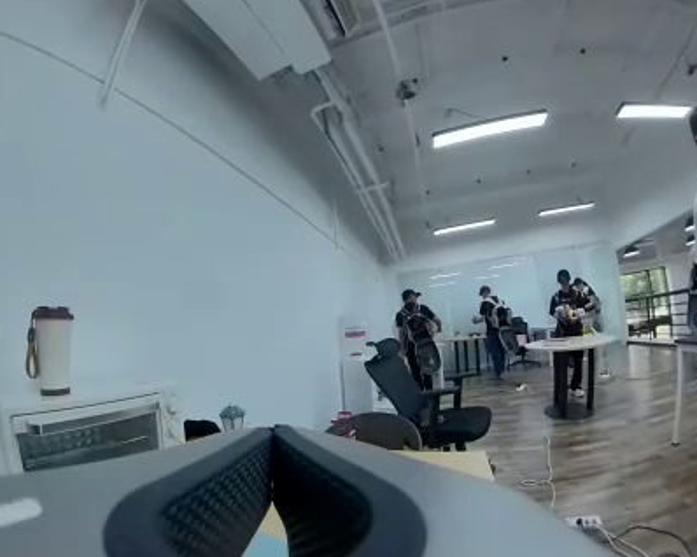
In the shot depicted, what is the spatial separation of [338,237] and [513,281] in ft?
11.022

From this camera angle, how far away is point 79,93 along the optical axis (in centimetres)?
59.3

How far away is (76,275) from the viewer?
0.565 meters

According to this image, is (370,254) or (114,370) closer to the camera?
(114,370)

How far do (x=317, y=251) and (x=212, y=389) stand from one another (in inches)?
62.33

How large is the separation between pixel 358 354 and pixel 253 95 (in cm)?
238.5

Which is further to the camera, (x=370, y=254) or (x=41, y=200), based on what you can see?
(x=370, y=254)

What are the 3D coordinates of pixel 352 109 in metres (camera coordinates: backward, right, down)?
(-2.524, 0.112, -1.705)

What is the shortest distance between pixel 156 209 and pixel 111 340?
1.924 ft

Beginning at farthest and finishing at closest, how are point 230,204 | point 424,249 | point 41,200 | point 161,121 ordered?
point 424,249 > point 230,204 > point 161,121 > point 41,200

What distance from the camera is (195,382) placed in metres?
0.937

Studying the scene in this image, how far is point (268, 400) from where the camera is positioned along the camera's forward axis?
137.8cm

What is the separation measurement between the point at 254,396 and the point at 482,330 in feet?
13.472

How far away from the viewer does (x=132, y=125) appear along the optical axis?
83.3 centimetres

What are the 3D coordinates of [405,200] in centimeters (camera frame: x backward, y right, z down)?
(-487.5, 105.1, -140.2)

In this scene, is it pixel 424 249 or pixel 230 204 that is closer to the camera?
pixel 230 204

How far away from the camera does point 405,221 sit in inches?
198.93

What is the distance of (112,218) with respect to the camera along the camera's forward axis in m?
0.720

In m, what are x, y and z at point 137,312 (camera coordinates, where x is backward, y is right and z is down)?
(-0.761, -0.762, 0.115)

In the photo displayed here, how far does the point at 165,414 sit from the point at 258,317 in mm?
975

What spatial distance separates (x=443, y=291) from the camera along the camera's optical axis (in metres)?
4.594

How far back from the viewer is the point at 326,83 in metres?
1.787

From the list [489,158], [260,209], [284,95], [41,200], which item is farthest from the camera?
[489,158]
